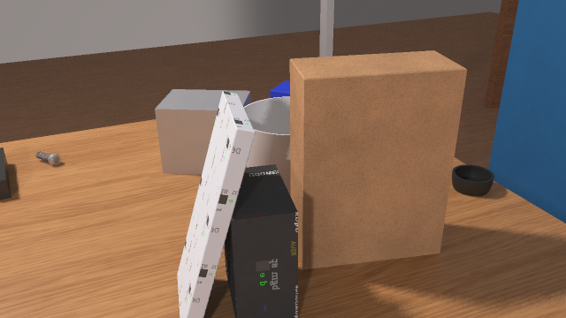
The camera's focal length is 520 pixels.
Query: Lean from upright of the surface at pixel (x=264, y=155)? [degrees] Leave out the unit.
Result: 5
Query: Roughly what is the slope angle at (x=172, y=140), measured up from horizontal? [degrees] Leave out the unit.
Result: 90
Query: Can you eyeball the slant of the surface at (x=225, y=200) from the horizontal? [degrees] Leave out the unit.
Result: 90
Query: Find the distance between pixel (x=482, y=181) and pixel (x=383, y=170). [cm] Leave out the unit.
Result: 18.9
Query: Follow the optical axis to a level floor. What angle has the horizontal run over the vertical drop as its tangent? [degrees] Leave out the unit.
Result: 64
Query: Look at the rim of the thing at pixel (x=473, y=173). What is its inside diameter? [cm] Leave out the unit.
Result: 3.4
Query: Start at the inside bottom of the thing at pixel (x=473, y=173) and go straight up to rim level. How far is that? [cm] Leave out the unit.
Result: 1.2
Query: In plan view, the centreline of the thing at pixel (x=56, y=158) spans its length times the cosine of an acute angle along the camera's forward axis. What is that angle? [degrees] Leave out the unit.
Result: 61
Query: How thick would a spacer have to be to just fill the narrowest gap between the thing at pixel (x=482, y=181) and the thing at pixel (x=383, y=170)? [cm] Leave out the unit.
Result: 6.9
